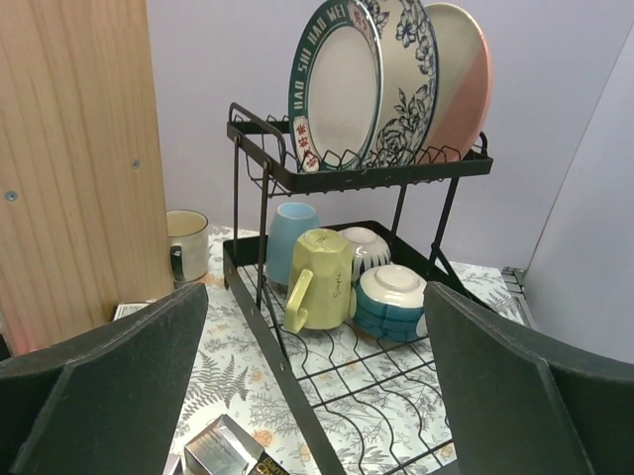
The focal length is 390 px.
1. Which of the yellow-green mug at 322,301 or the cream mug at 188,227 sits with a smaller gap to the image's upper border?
The cream mug.
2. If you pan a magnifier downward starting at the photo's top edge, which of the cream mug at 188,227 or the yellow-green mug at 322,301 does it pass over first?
The cream mug.
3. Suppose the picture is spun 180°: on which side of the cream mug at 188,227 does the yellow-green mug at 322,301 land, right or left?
Left.
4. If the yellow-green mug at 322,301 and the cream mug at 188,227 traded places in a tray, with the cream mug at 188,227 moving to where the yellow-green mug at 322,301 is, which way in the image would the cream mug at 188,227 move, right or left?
Right.
